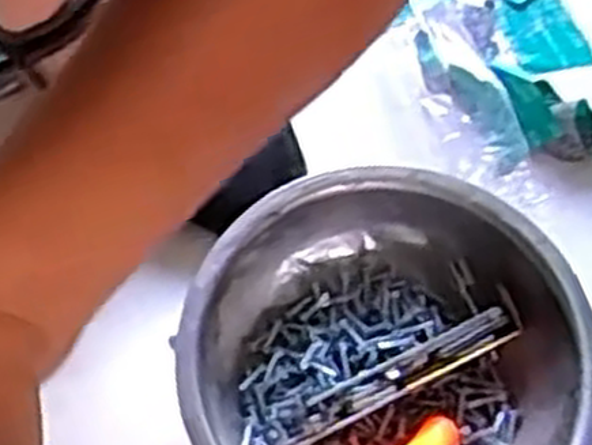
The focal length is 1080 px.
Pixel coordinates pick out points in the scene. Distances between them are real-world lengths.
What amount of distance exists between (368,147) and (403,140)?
2.1cm

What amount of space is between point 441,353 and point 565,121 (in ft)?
0.503

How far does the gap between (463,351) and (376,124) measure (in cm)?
14.6

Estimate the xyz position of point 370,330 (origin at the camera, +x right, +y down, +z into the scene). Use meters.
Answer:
(0.036, 0.052, 0.524)

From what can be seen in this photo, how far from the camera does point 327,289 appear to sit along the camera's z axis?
1.761 feet

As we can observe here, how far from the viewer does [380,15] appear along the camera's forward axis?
289mm

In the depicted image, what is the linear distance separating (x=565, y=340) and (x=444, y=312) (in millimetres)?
62

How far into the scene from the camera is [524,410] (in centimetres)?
50.7

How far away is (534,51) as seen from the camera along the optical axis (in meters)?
0.624

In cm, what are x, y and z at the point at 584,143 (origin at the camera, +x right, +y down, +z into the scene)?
(14.8, -4.0, 57.0)

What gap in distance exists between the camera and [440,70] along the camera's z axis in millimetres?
582

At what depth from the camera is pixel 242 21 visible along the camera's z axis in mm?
251

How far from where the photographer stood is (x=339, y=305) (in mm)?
531

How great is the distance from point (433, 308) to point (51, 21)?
232 mm

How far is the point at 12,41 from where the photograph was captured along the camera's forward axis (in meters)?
0.537

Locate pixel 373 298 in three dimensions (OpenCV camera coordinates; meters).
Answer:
(0.038, 0.037, 0.533)

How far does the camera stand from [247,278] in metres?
0.524
